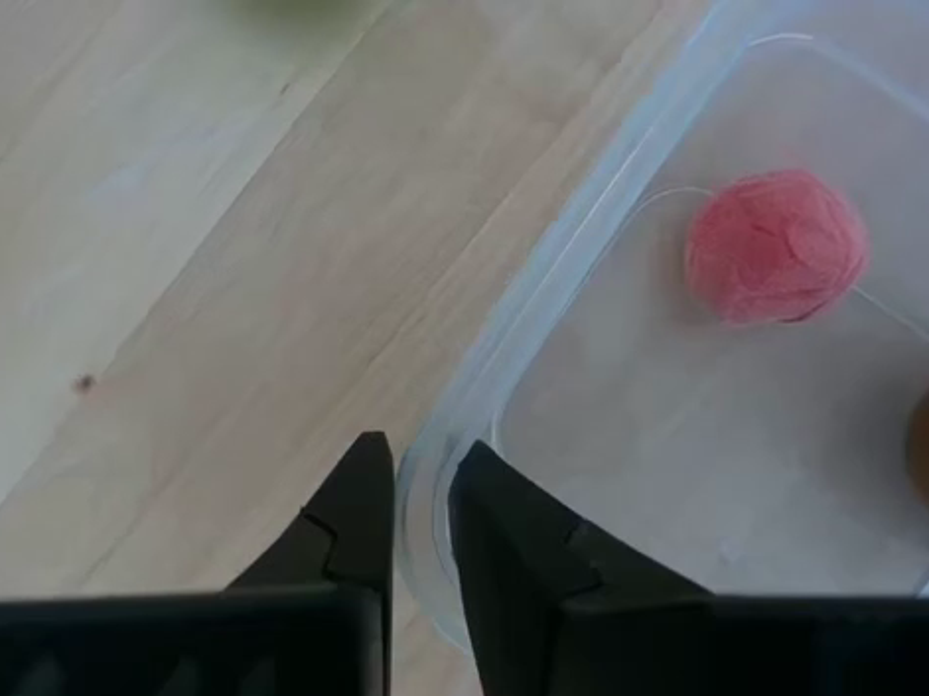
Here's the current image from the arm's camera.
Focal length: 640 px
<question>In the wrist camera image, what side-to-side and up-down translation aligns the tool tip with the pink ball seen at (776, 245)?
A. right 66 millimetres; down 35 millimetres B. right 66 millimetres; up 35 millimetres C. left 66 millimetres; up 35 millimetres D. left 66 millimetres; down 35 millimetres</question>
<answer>B.</answer>
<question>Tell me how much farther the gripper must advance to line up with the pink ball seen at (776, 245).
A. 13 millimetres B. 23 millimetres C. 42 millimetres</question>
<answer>B.</answer>
